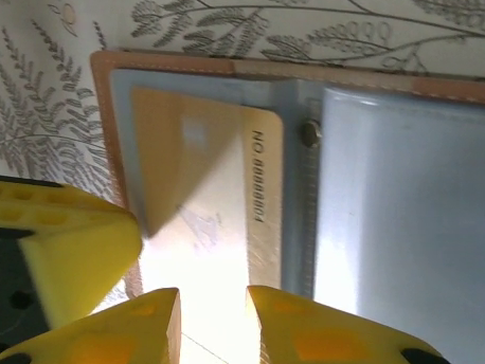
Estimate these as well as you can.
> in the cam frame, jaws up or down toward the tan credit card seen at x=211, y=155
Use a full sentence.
To face the tan credit card head-on, the arm should shift in its camera frame up.
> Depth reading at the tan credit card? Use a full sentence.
From the viewpoint of this photo, the tan credit card is 0.112 metres away.
